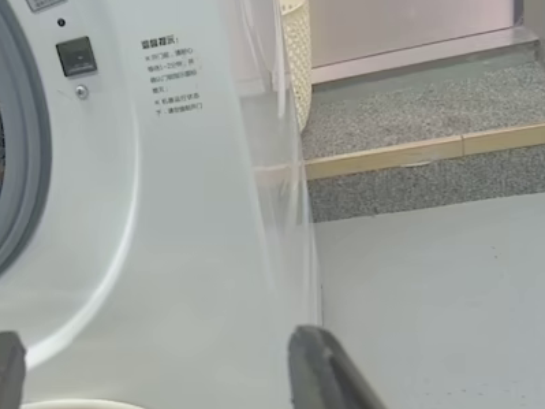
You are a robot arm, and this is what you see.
Find the depth of the spot at pixel (x=450, y=188). [cm] Roughly is fine. Don't use digits. one hundred sixteen centimetres
quick q: the spot at pixel (x=437, y=290) farther from cam than the spot at pixel (x=180, y=205)? Yes or no? yes
Which of the spot at pixel (x=406, y=272) and the spot at pixel (x=347, y=220) is at the front, depth-wise? the spot at pixel (x=406, y=272)
what is distance of the spot at pixel (x=383, y=205) to the camera
[cm] Roughly is fine. Don't use digits. one hundred eighteen centimetres
What's the distance from my viewpoint to the spot at pixel (x=365, y=263)? [cm] Roughly is fine. Don't use digits. one hundred six centimetres
How far would I have to move to get from the spot at pixel (x=450, y=188) to the spot at pixel (x=180, y=205) in a straight line? [cm] Roughly is fine. Don't use digits. seventy-nine centimetres
